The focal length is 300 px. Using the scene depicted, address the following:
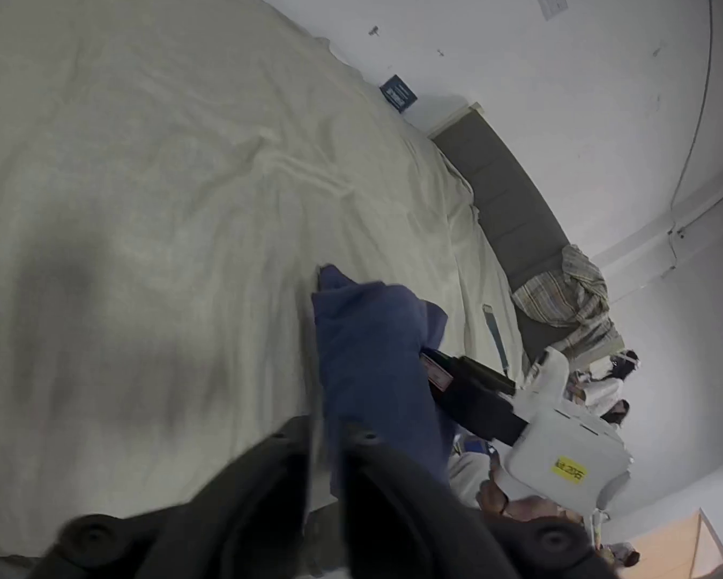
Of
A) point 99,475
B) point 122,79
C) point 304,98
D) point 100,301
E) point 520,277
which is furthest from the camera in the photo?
point 520,277

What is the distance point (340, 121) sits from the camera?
0.48 m

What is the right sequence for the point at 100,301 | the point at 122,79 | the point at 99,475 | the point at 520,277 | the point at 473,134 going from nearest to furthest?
the point at 99,475
the point at 100,301
the point at 122,79
the point at 520,277
the point at 473,134

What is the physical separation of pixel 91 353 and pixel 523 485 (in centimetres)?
32.4

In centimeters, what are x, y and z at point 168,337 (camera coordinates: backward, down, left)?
(-13.8, 2.6, 10.1)

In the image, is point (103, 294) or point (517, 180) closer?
point (103, 294)

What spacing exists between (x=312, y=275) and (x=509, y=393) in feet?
0.65

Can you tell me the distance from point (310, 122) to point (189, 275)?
0.32 metres

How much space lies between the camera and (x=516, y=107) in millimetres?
1327

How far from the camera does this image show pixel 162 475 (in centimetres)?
10.6

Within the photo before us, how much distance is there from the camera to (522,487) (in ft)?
0.69

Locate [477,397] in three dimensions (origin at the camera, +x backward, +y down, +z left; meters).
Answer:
(-0.239, 0.091, -0.100)

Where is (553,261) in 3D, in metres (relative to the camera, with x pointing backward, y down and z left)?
(-0.892, -0.089, -0.641)

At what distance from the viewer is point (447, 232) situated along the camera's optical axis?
0.56 metres

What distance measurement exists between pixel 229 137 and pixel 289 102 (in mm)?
175

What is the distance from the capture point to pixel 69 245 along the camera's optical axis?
0.340ft

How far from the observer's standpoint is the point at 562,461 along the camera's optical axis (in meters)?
0.18

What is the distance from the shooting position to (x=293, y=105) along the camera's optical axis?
0.37 meters

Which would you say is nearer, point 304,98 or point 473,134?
point 304,98

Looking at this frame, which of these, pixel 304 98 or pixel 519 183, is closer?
pixel 304 98

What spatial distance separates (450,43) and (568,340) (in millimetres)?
1197

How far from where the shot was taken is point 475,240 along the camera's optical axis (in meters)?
0.93

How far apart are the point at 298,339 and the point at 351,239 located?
0.15m
